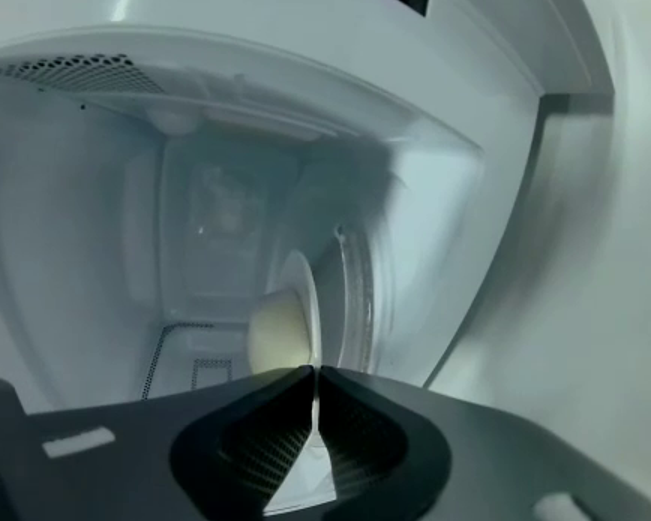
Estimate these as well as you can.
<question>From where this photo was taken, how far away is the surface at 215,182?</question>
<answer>10.9 in</answer>
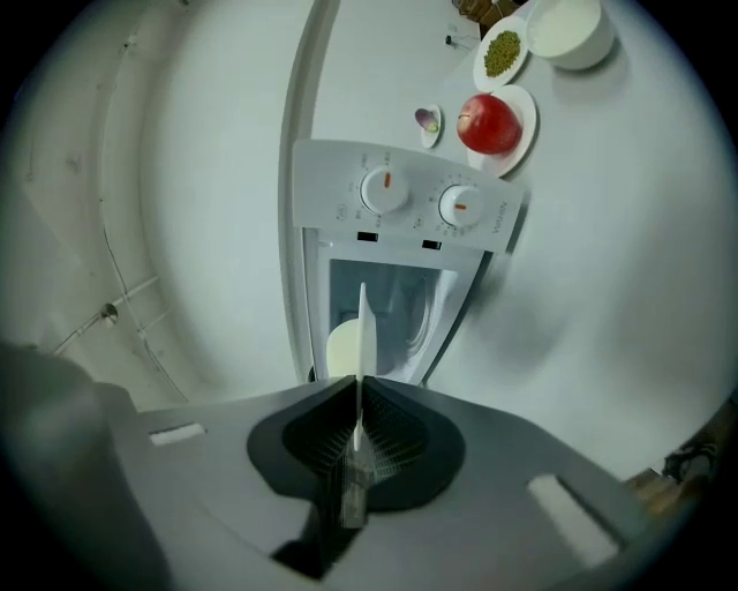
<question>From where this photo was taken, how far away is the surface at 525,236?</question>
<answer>6.3 in</answer>
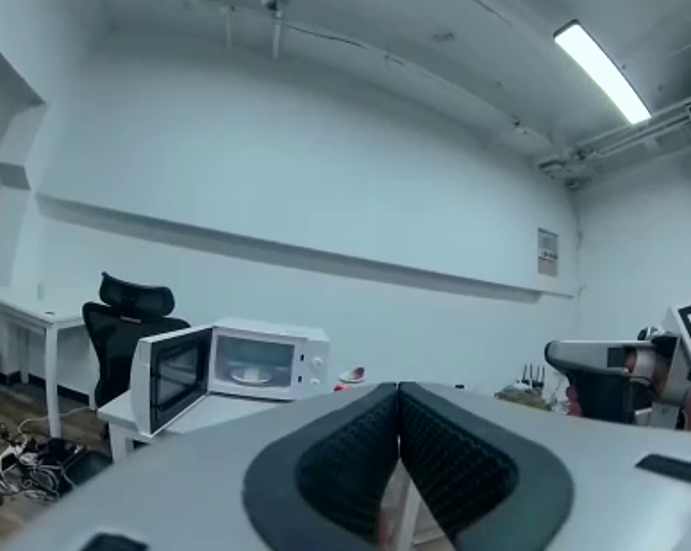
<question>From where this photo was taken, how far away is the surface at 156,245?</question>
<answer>72.3 in</answer>
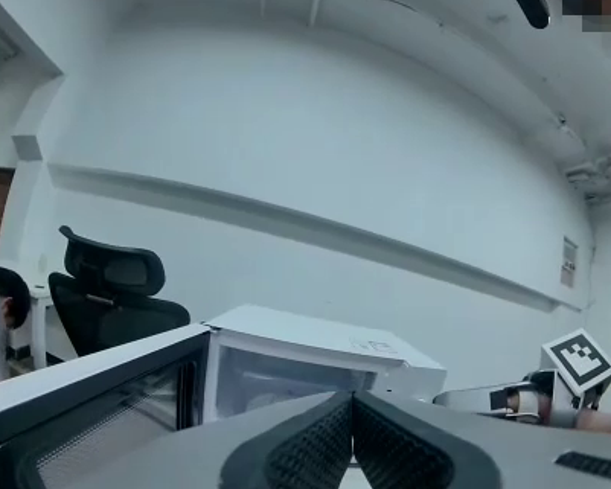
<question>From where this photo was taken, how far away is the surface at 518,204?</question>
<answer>60.5 in</answer>
